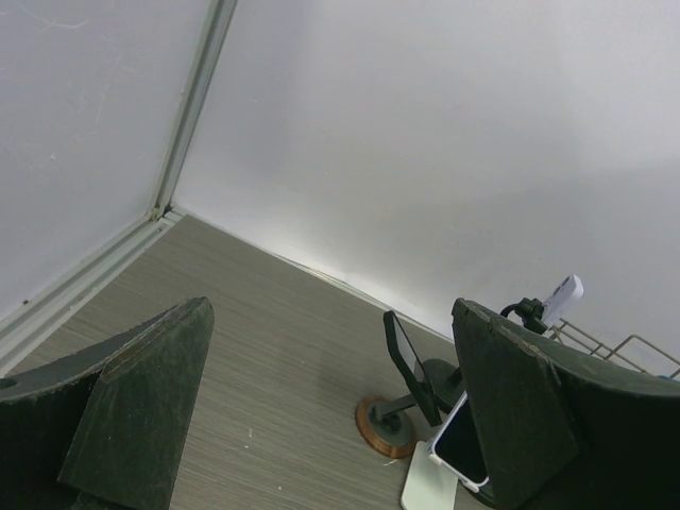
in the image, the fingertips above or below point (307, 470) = above
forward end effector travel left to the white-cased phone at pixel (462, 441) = 0.062 metres
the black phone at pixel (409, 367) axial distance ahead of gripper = 0.118 metres
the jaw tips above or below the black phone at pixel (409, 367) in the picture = above
